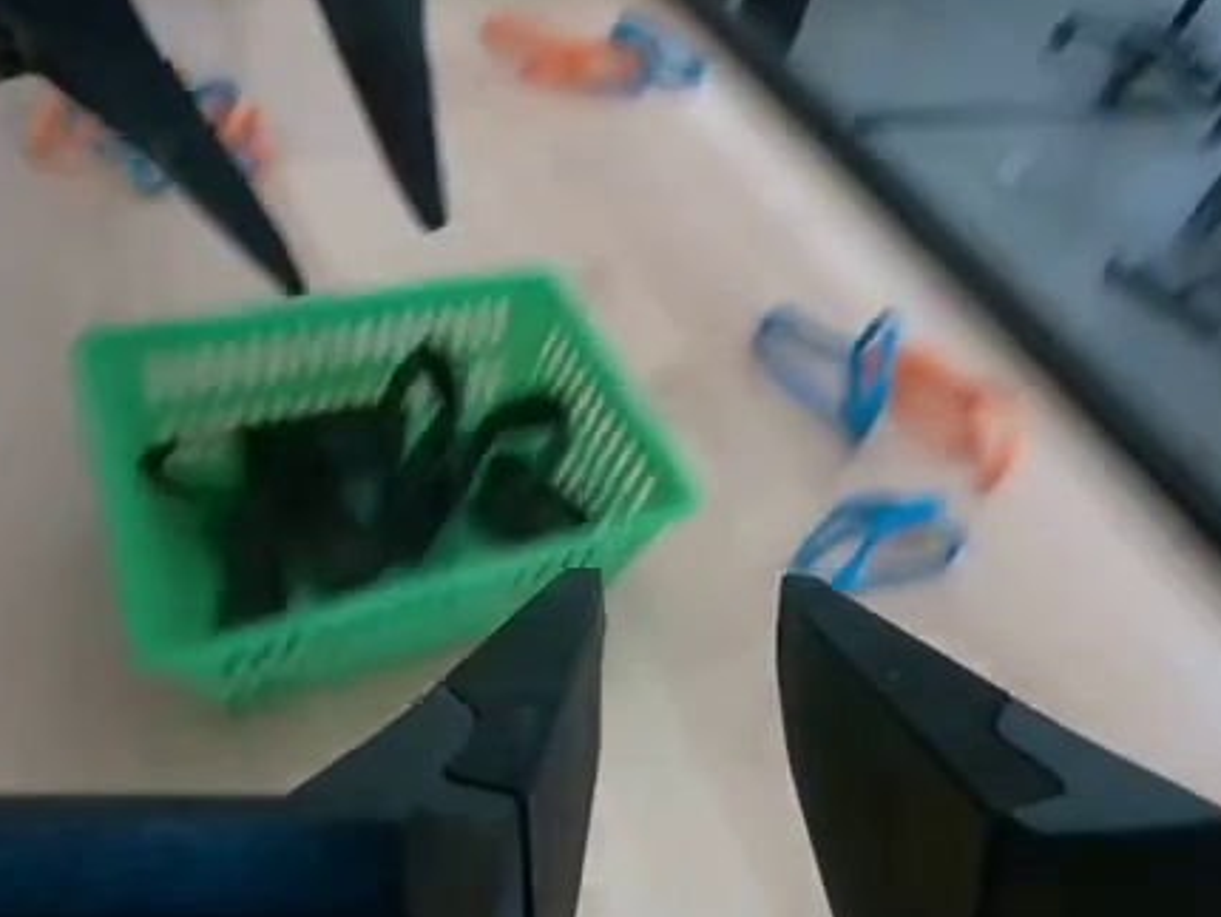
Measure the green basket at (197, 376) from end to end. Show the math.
True size ≈ 14.9 cm
Edges: (109, 528), (645, 411)
Apparent size = sqrt((645 - 109)^2 + (528 - 411)^2) = 549 px
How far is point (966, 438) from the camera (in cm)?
39.3
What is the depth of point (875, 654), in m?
0.082
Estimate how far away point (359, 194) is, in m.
0.416
